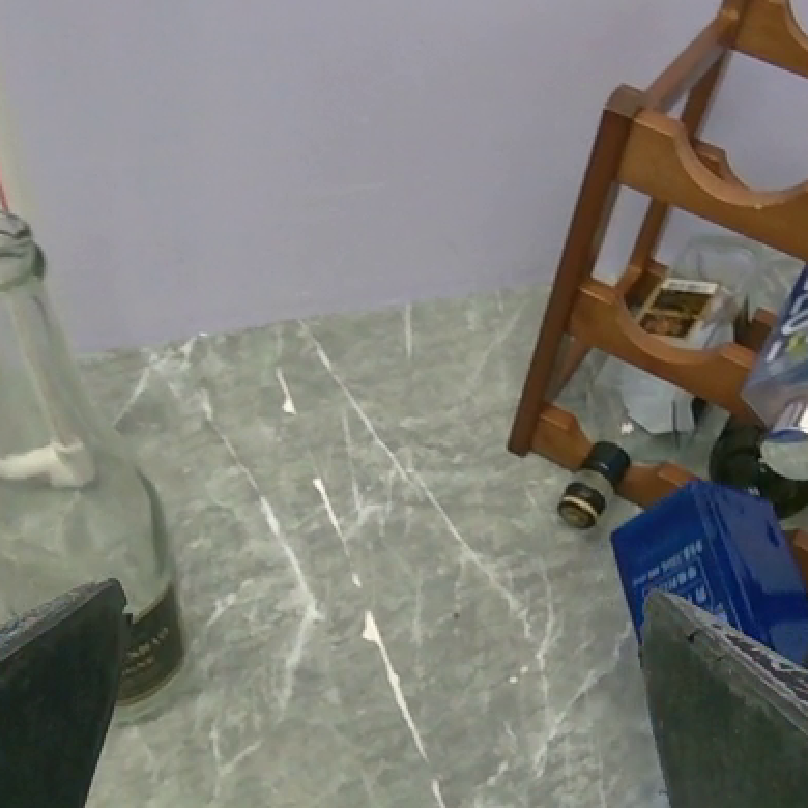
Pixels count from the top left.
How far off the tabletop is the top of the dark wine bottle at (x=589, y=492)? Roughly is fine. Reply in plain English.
Measured up from the tabletop, the highest point of the dark wine bottle at (x=589, y=492) is at 0.05 metres.
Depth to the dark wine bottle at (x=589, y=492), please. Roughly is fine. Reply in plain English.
The dark wine bottle at (x=589, y=492) sits 0.59 metres from the camera.
